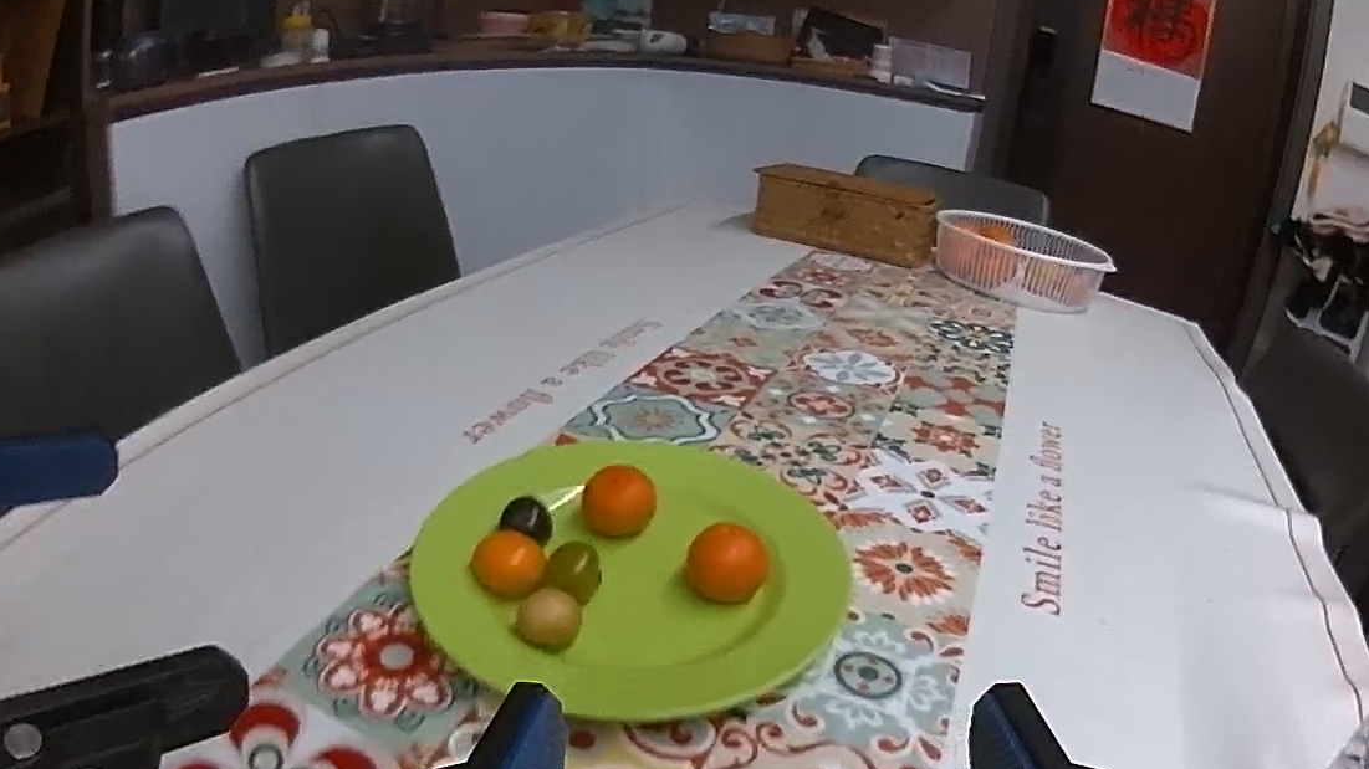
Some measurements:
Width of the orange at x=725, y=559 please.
Around 1.5 inches across.

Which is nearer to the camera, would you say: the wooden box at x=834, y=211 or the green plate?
The nearer one is the green plate.

